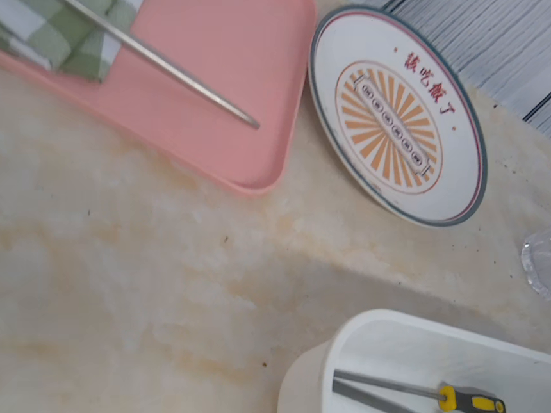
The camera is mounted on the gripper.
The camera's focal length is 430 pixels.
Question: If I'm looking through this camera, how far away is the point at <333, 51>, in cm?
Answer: Approx. 38.9 centimeters.

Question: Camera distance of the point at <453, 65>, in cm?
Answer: Approx. 51.5 centimeters.

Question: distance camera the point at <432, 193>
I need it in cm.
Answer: Approx. 40.0 centimeters.

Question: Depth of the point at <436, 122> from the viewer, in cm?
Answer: Approx. 44.5 centimeters.

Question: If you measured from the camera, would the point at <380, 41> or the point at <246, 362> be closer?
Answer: The point at <246, 362>.

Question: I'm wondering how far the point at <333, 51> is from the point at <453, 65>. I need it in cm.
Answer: Approx. 18.7 centimeters.

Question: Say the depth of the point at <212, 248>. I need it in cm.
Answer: Approx. 26.9 centimeters.

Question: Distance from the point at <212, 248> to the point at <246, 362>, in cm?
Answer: Approx. 7.0 centimeters.

